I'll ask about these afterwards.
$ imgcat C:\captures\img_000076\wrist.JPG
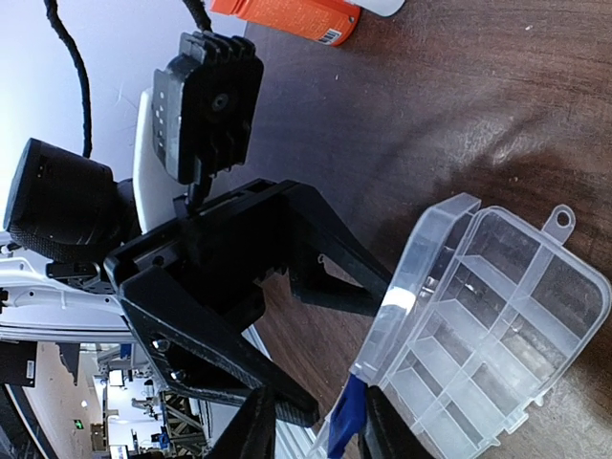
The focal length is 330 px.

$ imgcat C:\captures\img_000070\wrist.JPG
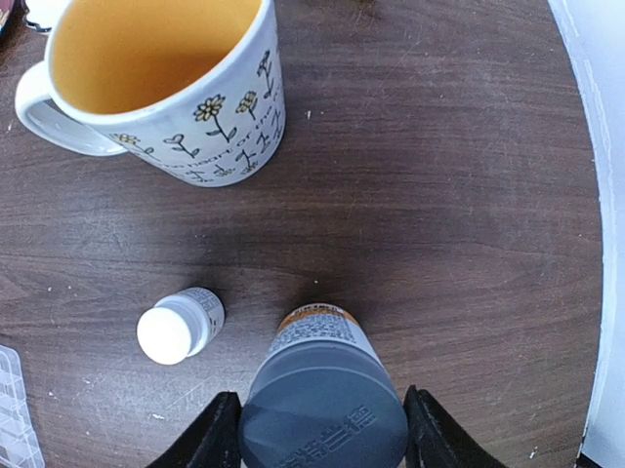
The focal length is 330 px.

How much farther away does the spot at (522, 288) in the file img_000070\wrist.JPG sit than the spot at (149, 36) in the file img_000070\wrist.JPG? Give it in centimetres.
The distance from the camera to the spot at (522, 288) in the file img_000070\wrist.JPG minus the distance to the spot at (149, 36) in the file img_000070\wrist.JPG comes out to 8.2 centimeters.

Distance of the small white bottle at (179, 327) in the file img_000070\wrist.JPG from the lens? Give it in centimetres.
The small white bottle at (179, 327) in the file img_000070\wrist.JPG has a depth from the camera of 13.8 centimeters.

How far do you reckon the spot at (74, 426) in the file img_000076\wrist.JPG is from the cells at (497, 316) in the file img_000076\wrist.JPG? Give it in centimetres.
Going straight from the spot at (74, 426) in the file img_000076\wrist.JPG to the cells at (497, 316) in the file img_000076\wrist.JPG covers 601.8 centimeters.

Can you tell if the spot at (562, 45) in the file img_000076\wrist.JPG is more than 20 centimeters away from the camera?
no

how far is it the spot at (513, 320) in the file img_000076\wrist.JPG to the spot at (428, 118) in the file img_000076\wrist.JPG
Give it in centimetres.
Going straight from the spot at (513, 320) in the file img_000076\wrist.JPG to the spot at (428, 118) in the file img_000076\wrist.JPG covers 11.1 centimeters.

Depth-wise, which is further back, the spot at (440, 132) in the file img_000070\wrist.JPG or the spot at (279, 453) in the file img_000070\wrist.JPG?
Measured from the camera, the farther of the spot at (440, 132) in the file img_000070\wrist.JPG and the spot at (279, 453) in the file img_000070\wrist.JPG is the spot at (440, 132) in the file img_000070\wrist.JPG.

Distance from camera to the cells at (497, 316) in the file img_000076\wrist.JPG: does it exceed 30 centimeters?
no

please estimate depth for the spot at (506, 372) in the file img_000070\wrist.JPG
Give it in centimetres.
The spot at (506, 372) in the file img_000070\wrist.JPG appears at a camera distance of 20.4 centimeters.

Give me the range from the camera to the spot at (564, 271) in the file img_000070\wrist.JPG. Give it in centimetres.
Along the camera's viewing axis, the spot at (564, 271) in the file img_000070\wrist.JPG is 21.0 centimeters out.

